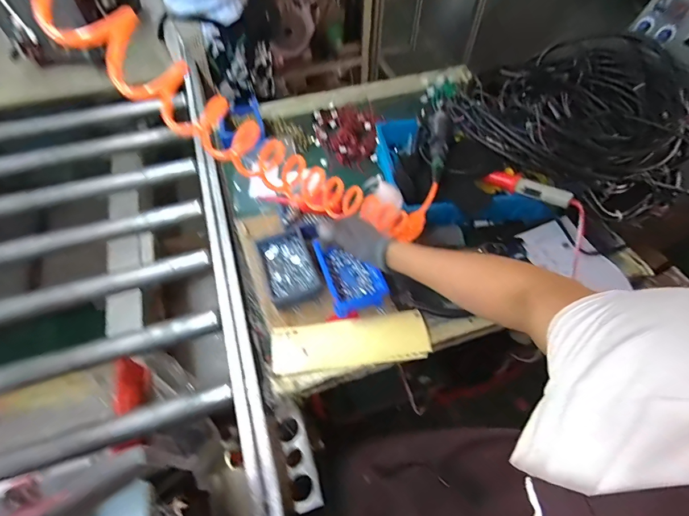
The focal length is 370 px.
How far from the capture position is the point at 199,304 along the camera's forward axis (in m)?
1.296

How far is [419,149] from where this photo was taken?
84.0cm

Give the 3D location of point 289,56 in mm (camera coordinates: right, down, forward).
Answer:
(-282, -1031, 1896)

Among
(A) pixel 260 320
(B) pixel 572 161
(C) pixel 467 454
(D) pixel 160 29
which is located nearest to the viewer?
(C) pixel 467 454

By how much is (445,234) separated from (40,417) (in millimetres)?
953

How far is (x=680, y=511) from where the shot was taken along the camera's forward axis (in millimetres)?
164

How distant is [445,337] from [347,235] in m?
0.287

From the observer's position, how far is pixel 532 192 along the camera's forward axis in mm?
719

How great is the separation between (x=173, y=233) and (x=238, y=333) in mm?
940

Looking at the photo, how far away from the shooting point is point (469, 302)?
47.2cm

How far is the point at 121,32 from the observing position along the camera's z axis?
1.076ft

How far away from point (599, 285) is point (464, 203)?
1.012 feet

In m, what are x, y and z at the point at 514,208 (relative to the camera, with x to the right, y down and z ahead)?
(0.352, -0.103, 0.766)

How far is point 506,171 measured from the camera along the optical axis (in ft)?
2.500

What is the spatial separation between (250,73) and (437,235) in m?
0.977

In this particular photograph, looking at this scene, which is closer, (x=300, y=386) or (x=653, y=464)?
(x=653, y=464)

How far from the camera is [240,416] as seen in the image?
1.990 feet

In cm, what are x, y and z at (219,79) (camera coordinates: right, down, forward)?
(-42.1, -59.9, 124.6)

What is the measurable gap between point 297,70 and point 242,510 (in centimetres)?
206.1

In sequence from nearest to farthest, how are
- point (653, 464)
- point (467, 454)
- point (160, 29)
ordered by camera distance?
point (653, 464) → point (467, 454) → point (160, 29)

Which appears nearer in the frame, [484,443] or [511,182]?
[484,443]

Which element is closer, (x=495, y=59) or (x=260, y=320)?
(x=260, y=320)

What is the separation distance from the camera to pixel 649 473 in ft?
0.566
